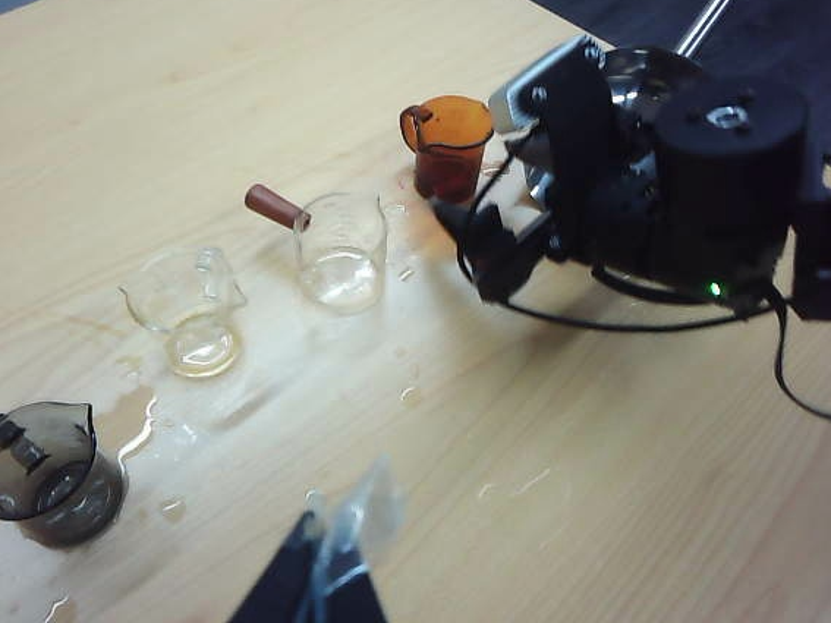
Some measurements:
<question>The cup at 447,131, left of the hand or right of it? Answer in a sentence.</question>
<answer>With the gripper as reference, the cup at 447,131 sits to the right.</answer>
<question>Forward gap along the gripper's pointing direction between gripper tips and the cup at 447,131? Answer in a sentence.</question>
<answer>Along the tool axis, the cup at 447,131 sits beyond the tool tip by 0.404 m.</answer>
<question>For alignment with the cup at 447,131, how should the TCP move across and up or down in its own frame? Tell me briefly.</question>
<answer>Move 0.050 m right and 0.063 m down.</answer>
